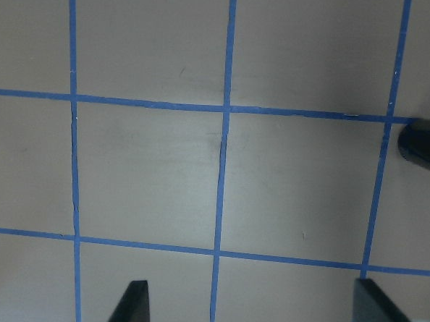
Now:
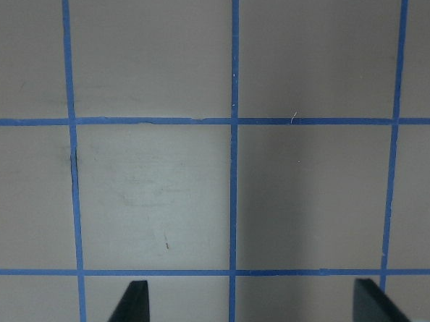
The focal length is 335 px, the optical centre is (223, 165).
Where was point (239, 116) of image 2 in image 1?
[394, 114]
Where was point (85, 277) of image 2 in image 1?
[220, 258]
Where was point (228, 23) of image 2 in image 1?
[397, 19]
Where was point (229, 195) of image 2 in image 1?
[373, 192]
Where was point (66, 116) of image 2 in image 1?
[221, 104]
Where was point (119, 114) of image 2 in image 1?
[273, 105]
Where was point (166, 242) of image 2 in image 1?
[303, 232]
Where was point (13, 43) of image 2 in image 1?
[178, 29]
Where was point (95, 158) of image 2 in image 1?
[244, 146]
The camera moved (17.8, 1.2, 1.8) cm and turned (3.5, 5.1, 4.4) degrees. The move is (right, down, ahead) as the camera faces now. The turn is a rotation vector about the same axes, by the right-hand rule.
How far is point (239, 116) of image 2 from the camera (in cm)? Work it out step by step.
Same point in image 1: (394, 114)
Lens distortion: small
With the camera's turn undone = (394, 114) rotated by (-3.5, -5.1, -4.4) degrees = (353, 125)
Parallax in x = 353 - 239 = 114 px
Pixels from centre = 353 - 223 = 130 px
Depth = (focal length · move right - pixels from centre · move ahead) / parallax = (335 · 17.8 - 130 · 1.8) / 114 = (5963 - 234) / 114 = 5729 / 114 = 50.3 cm
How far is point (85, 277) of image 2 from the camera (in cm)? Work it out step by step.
Same point in image 1: (220, 258)
Lens distortion: small
With the camera's turn undone = (220, 258) rotated by (-3.5, -5.1, -4.4) degrees = (198, 282)
Parallax in x = 198 - 85 = 113 px
Pixels from centre = 198 - 223 = -25 px
Depth = (focal length · move right - pixels from centre · move ahead) / parallax = (335 · 17.8 - (-25) · 1.8) / 113 = (5963 - (-45)) / 113 = 6008 / 113 = 53.2 cm
